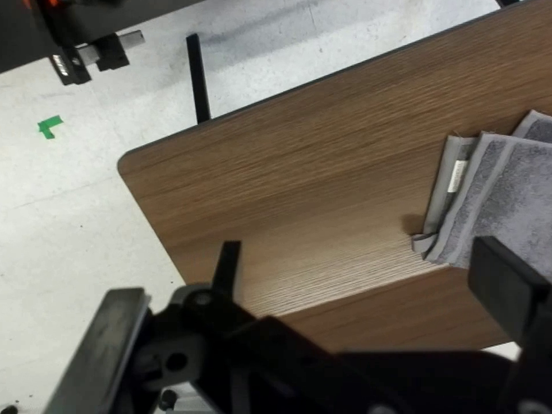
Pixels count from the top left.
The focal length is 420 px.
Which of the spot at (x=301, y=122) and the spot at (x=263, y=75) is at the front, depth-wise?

The spot at (x=301, y=122)

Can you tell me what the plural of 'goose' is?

Geese

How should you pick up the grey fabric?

Pinch a folded edge and lift gently.

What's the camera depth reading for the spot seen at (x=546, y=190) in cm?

49.6cm

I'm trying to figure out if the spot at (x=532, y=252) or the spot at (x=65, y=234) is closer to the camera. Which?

The spot at (x=532, y=252)

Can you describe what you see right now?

I see a wood-grain tabletop with folded grey cloth on its right side, above a pale floor, with my dark gripper in the foreground.

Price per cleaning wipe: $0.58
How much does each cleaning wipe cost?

Each cleaning wipe costs $0.58.

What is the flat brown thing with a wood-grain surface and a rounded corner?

A tabletop

